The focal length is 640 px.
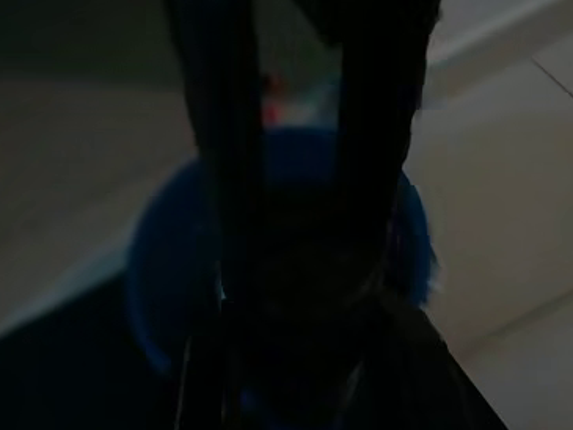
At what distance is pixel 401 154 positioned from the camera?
0.245 feet

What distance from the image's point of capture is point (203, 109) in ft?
0.206

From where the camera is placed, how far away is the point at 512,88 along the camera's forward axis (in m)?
0.927

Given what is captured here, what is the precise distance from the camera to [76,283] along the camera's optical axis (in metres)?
0.899

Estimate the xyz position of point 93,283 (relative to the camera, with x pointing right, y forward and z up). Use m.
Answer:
(-0.278, 0.893, -0.098)

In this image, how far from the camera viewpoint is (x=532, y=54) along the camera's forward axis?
0.943m

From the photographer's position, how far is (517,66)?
3.099 ft

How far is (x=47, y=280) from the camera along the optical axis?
2.998 feet

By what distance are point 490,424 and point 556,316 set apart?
74.6 cm

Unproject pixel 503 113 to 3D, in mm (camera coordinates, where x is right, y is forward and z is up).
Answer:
(303, 910, 143)

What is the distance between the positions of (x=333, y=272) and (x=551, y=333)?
0.743m

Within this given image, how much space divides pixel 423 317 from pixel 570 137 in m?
0.874

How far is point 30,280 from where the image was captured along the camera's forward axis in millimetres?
921

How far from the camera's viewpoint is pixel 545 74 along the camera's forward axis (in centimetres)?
92.8

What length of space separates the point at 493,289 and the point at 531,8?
1.278ft

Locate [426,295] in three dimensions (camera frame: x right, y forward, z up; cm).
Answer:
(11.0, 51.5, -6.5)
